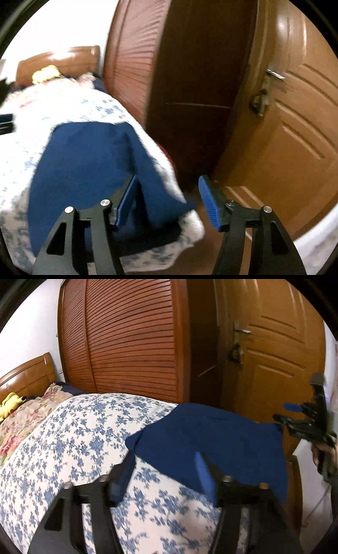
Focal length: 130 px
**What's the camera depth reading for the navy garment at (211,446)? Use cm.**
25 centimeters

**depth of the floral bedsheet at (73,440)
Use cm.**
37 centimeters

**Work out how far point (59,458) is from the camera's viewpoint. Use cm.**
31 centimeters

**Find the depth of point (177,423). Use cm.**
32 centimeters

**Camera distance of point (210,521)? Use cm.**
17 centimeters

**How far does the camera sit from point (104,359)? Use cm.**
66 centimeters

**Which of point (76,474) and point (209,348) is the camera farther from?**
point (209,348)

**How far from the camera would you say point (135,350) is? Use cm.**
54 centimeters

